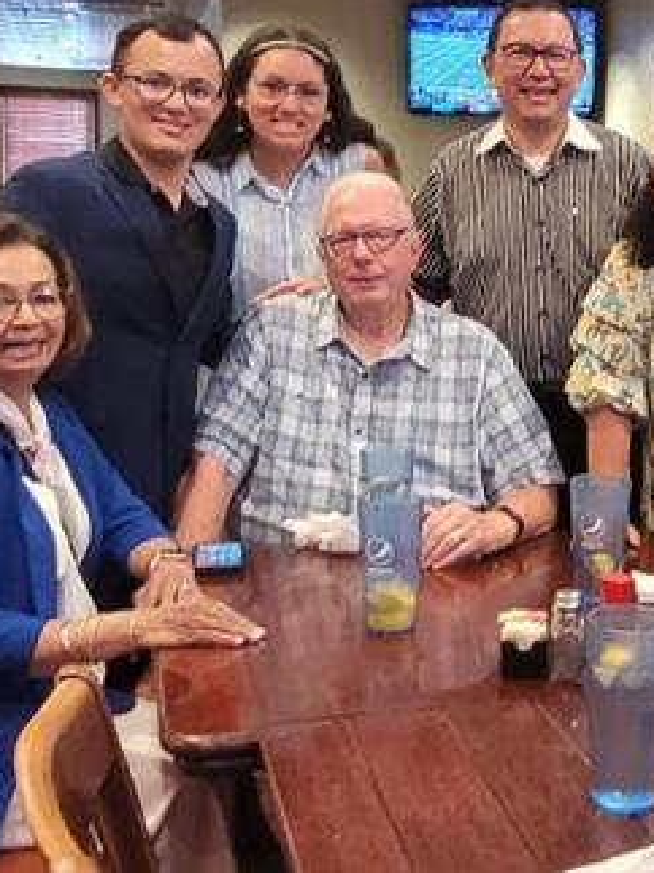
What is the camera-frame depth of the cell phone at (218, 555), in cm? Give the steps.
Edge pixels: (191, 559), (245, 554)
Real size parallel to the image plane ≈ 8.0 cm
Apparent size = √((245 − 191)² + (559 − 554)²) = 54 px
Focal length ≈ 1270 px
Depth = focal length × real size / apparent size = 1270 × 8.0 / 54 = 188.1 cm
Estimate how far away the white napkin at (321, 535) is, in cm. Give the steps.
Edge pixels: (284, 529), (359, 529)
Real size parallel to the image plane ≈ 11.7 cm
Apparent size = 359 − 284 = 75 px
Depth = focal length × real size / apparent size = 1270 × 11.7 / 75 = 198.1 cm
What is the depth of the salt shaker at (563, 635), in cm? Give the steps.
Edge pixels: (565, 588), (565, 682)
Real size parallel to the image plane ≈ 10.8 cm
Apparent size = 682 − 588 = 94 px
Depth = focal length × real size / apparent size = 1270 × 10.8 / 94 = 145.9 cm
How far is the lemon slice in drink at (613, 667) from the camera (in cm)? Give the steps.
Edge pixels: (624, 642), (600, 684)
Real size parallel to the image plane ≈ 4.3 cm
Apparent size = √((624 − 600)² + (684 − 642)²) = 48 px
Depth = focal length × real size / apparent size = 1270 × 4.3 / 48 = 113.8 cm
